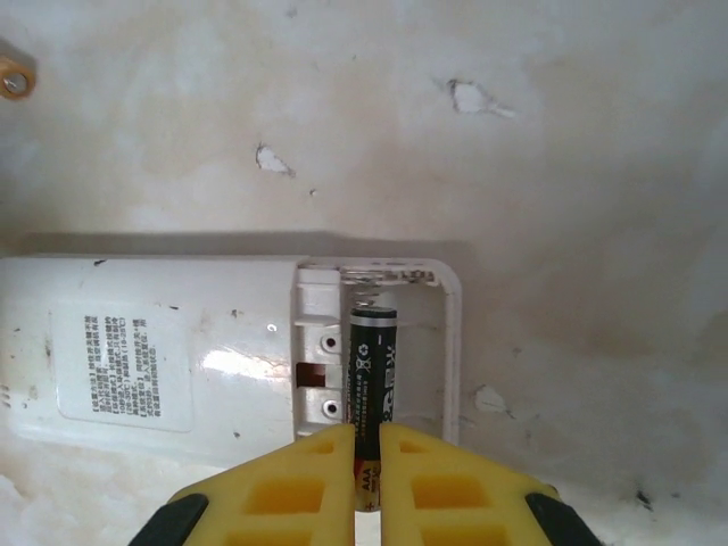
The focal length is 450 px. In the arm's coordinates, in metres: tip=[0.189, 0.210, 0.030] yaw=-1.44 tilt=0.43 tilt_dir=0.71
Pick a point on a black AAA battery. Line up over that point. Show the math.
Black AAA battery: at (373, 370)
Spot straight below the gripper: (387, 407)
Offset right in the image: about 0.000 m
Offset up in the image: about 0.015 m
Image right, in the arm's axes = (cos(yaw), sin(yaw)) = (cos(-1.44), sin(-1.44)) = (0.130, -0.991)
Image up, in the arm's axes = (-sin(yaw), cos(yaw)) = (0.991, 0.130)
Move = offset right * image right + offset up * image up = 0.000 * (0.130, -0.991) + 0.015 * (0.991, 0.130) = (0.015, 0.002) m
New position = tip + move = (0.189, 0.210) + (0.015, 0.002) = (0.204, 0.212) m
Length of the move = sqrt(0.015^2 + 0.002^2) = 0.015 m
Lined up before moving (within 0.02 m)? 0.015 < 0.02, so yes
